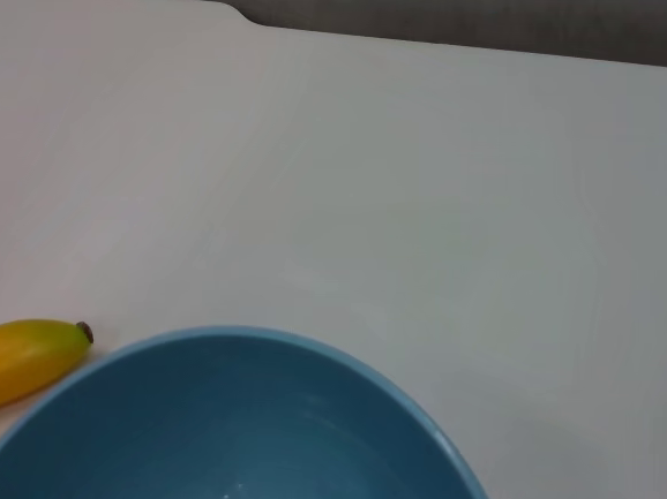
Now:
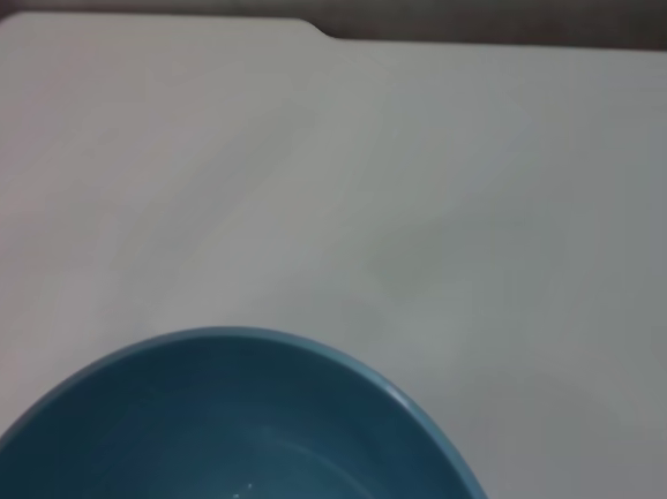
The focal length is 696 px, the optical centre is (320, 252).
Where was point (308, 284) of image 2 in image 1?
[211, 260]
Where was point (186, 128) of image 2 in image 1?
[99, 100]
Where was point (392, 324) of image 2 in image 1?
[290, 301]
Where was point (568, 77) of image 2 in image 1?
[472, 73]
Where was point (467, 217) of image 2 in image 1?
[369, 201]
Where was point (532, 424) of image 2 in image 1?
[411, 397]
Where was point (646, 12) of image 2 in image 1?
[549, 14]
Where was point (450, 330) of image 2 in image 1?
[344, 308]
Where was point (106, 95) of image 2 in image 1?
[19, 62]
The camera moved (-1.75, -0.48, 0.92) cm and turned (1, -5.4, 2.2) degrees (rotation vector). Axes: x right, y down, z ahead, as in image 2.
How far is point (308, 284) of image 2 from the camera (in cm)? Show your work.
Match in image 1: (211, 260)
Lens distortion: small
Without the rotation = (211, 260) rotated by (-1, 5.4, -2.2) degrees = (278, 275)
Parallax in x = 278 − 308 = -30 px
Pixels from centre = 278 − 320 = -42 px
Depth = (focal length × move right − pixels from centre × move ahead) ÷ parallax = (696 × (-1.75) − (-42) × 0.92) ÷ (-30) = (-1218 − (-38.64)) ÷ (-30) = -1179.36 ÷ (-30) = 39.3 cm
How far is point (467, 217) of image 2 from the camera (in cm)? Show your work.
Match in image 1: (369, 201)
Lens distortion: small
Without the rotation = (369, 201) rotated by (-1, 5.4, -2.2) degrees = (434, 210)
Parallax in x = 434 − 467 = -33 px
Pixels from centre = 434 − 320 = 114 px
Depth = (focal length × move right − pixels from centre × move ahead) ÷ parallax = (696 × (-1.75) − 114 × 0.92) ÷ (-33) = (-1218 − 104.88) ÷ (-33) = -1322.88 ÷ (-33) = 40.1 cm
